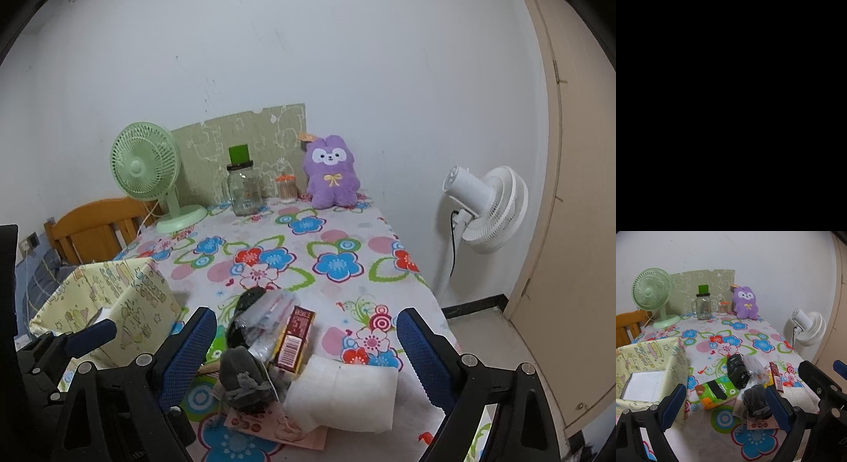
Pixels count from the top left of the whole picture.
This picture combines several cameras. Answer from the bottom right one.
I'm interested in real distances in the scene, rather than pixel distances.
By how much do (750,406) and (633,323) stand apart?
87.6 cm

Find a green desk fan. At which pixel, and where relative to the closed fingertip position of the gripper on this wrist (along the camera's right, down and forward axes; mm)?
(652, 295), offset (-328, -280, 221)

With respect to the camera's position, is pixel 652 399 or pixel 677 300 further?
pixel 677 300

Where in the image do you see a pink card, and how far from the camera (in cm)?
(761, 423), 15.0 cm

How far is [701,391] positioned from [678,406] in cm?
11.7

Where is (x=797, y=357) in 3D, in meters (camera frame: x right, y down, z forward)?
(0.228, 0.033, 0.327)

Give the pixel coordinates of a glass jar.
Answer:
(703,307)

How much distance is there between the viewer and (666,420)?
55mm

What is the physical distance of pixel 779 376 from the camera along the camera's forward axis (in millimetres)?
194

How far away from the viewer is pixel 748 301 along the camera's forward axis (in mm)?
560

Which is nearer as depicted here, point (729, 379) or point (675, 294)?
point (729, 379)

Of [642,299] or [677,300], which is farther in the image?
[677,300]

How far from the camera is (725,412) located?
0.177m

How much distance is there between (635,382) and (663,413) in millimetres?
249

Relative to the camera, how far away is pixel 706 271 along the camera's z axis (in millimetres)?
529

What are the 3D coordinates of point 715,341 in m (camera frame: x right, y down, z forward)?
(-0.056, -0.017, 0.378)

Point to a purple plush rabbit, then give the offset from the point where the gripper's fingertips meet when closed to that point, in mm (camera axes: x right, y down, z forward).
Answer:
[746, 303], offset (89, -280, 431)

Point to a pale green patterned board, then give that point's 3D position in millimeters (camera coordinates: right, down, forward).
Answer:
(688, 284), at (-253, -383, 551)

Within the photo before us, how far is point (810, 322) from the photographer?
60.6 cm

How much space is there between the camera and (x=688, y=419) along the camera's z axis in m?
0.157

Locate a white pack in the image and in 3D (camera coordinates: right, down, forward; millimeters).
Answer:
(799, 399), at (135, 99, 166)

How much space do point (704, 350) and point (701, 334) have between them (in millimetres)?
112

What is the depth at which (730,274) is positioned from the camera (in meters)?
0.564
